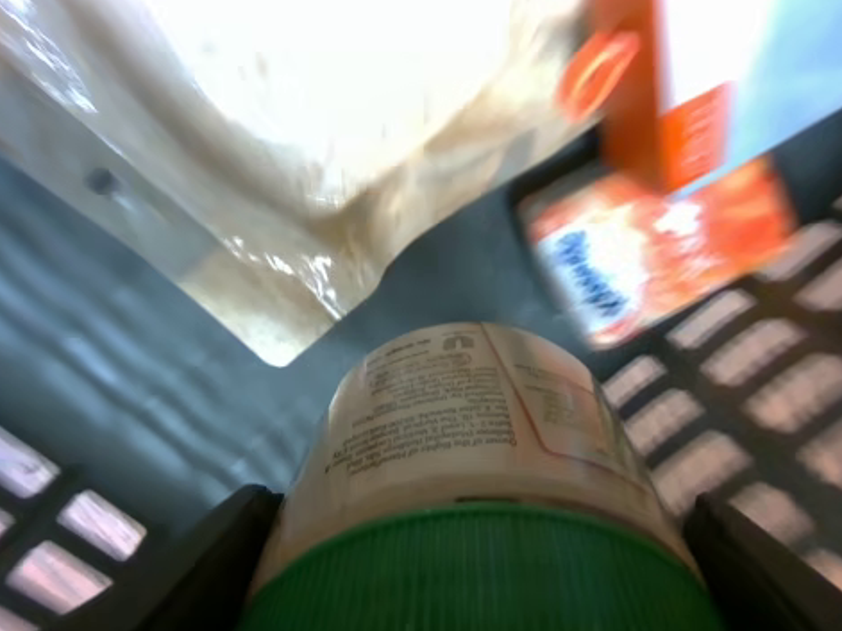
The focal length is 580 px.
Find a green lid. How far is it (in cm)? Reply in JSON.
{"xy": [478, 569], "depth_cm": 6.1}
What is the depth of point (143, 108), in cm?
14.4
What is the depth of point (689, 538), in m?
0.09
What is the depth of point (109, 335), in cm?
19.4
